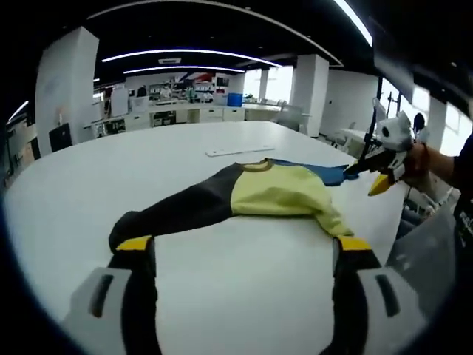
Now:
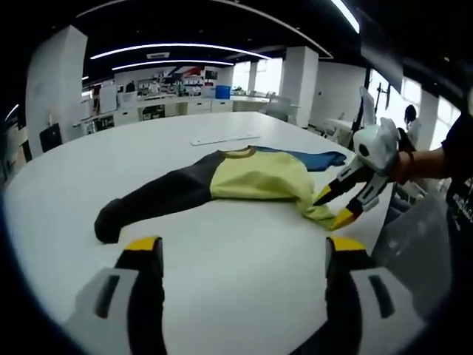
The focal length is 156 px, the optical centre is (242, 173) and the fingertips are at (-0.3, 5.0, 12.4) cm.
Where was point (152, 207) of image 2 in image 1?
[172, 222]
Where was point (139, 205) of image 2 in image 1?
[157, 220]
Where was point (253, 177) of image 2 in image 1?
[274, 193]
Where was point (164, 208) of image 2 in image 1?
[184, 223]
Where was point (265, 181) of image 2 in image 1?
[286, 197]
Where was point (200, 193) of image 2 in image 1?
[221, 209]
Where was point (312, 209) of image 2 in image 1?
[332, 225]
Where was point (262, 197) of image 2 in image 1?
[283, 214]
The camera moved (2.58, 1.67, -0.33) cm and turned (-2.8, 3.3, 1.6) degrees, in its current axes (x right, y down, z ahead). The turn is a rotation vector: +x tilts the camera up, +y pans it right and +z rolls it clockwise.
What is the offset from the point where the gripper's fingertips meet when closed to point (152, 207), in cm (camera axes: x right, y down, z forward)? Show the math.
Match in image 1: (172, 222)
Lens distortion: too large to triangulate
Depth by eye: about 24.2 cm
Right of the camera: about -16.1 cm
Down from the camera: about 6.0 cm
Offset = (right, down, depth) - fingertips = (-16.1, 6.0, 24.2) - (-0.3, 5.0, 12.4) = (-15.8, 1.0, 11.8) cm
Between the fingers? no
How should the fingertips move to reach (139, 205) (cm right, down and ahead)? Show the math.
Match in image 1: (157, 220)
Lens distortion: too large to triangulate
Depth by eye: about 22.7 cm
Right of the camera: about -18.2 cm
Down from the camera: about 5.5 cm
Offset = (right, down, depth) - fingertips = (-18.2, 5.5, 22.7) - (-0.3, 5.0, 12.4) = (-17.9, 0.5, 10.3) cm
Between the fingers? no
